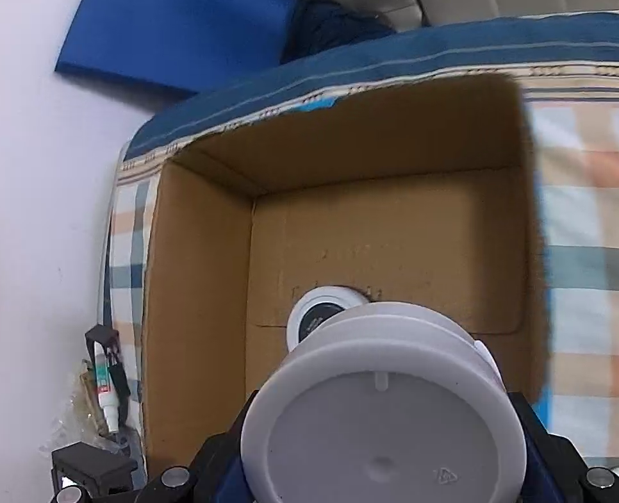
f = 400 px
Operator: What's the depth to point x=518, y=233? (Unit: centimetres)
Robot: 24.0 cm
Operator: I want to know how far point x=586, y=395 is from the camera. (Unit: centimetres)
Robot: 19.5 cm
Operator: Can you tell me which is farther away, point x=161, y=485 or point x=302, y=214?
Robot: point x=302, y=214
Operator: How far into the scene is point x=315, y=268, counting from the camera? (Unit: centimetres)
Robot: 32.2 cm
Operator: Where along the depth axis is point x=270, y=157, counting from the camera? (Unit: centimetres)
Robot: 28.9 cm
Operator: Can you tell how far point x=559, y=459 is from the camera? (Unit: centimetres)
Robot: 6.7 cm
